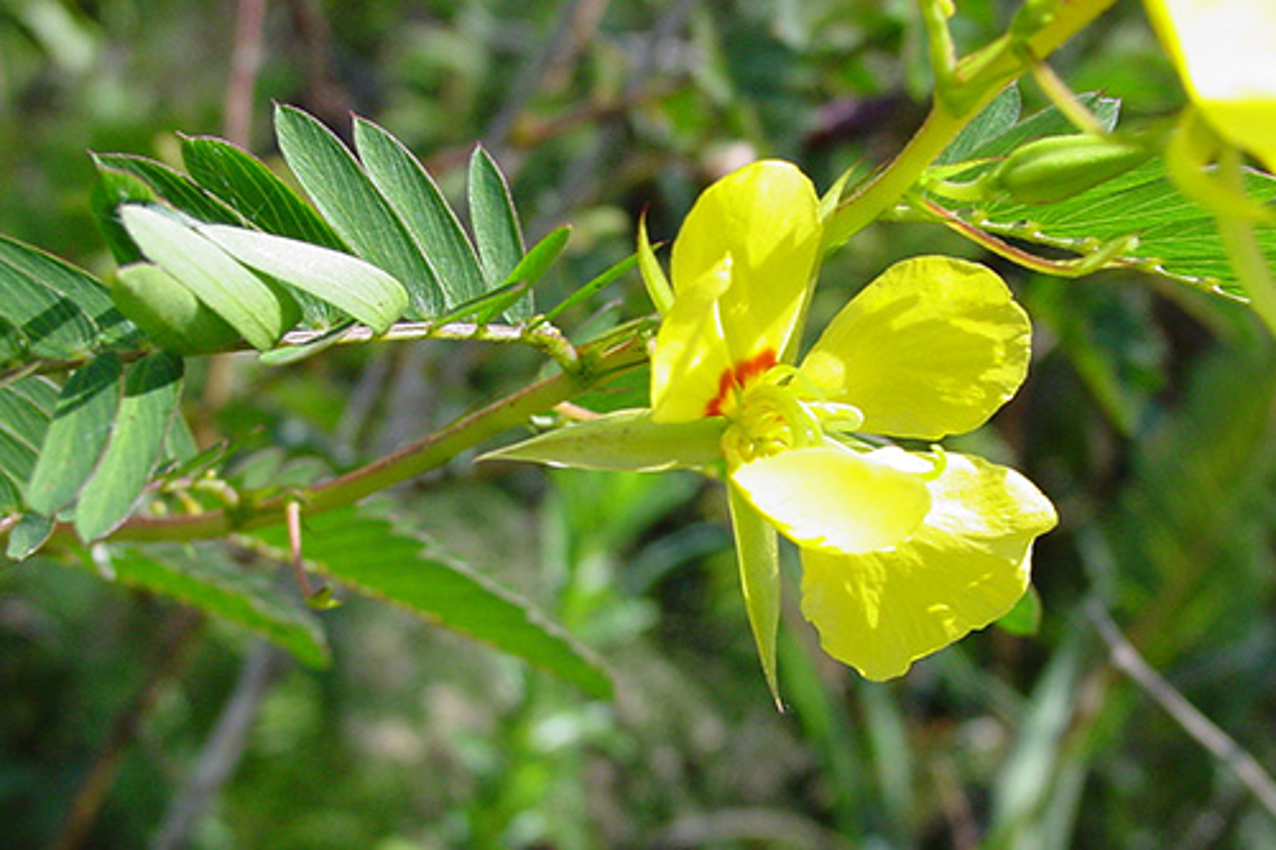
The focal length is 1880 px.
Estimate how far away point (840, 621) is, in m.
0.11
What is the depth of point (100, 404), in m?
0.10
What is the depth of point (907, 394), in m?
0.11
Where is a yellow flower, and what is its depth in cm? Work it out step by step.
Location: (823, 422)
Edges: (685, 223), (976, 626)
Apparent span = sqrt((976 - 685)^2 + (626 - 223)^2) = 497 px
Physical span ≈ 2.9 cm
Depth = focal length * physical span / apparent span = 1880 * 2.9 / 497 = 11.0 cm
